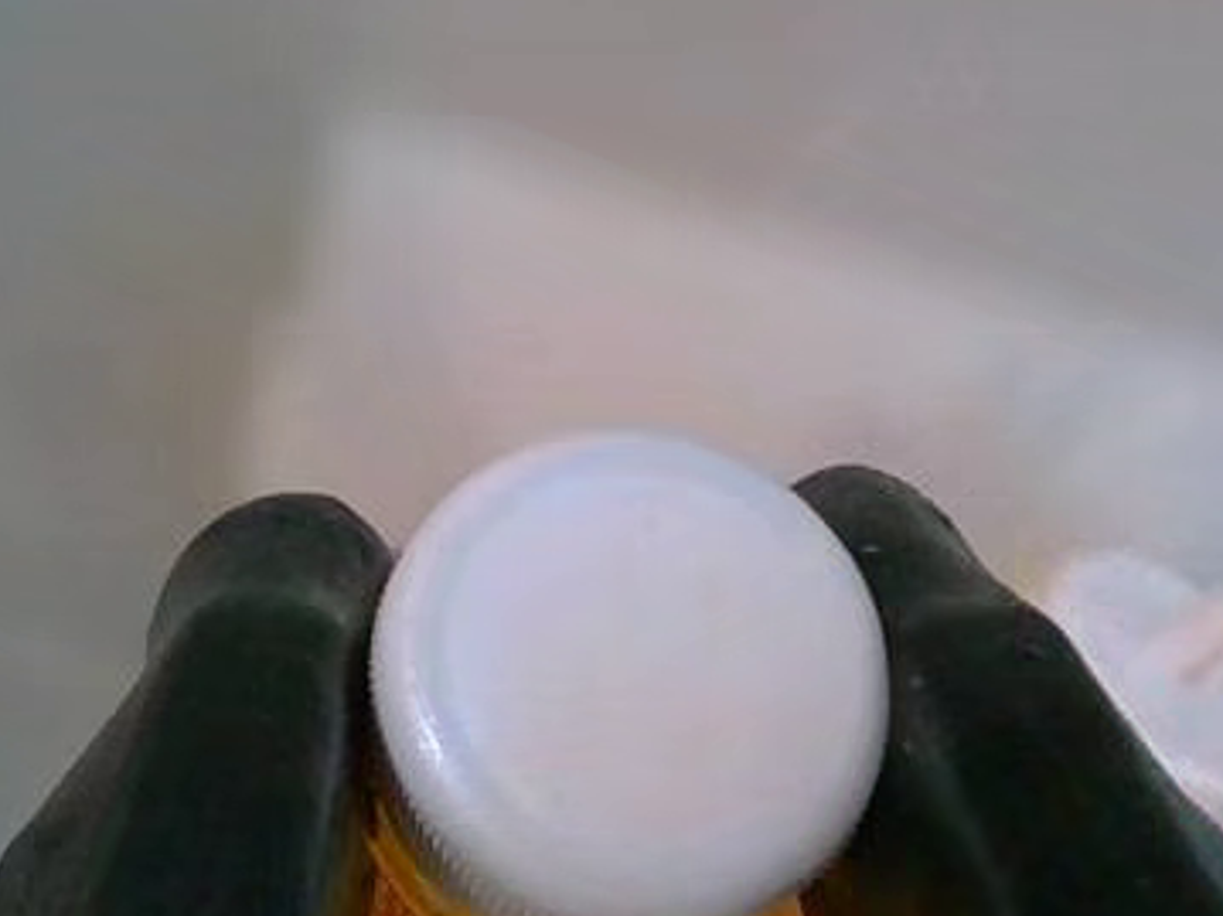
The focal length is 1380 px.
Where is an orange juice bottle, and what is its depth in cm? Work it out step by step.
Location: (625, 641)
Edge pixels: (383, 792), (855, 816)
Size in the image = √((855 - 383)² + (816 - 792)²) = 473 px
Physical size ≈ 2.5 cm
Depth = focal length · physical size / size in the image = 1380 · 2.5 / 473 = 7.3 cm
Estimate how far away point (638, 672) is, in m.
0.073
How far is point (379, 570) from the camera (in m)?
0.084
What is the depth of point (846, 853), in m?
0.078
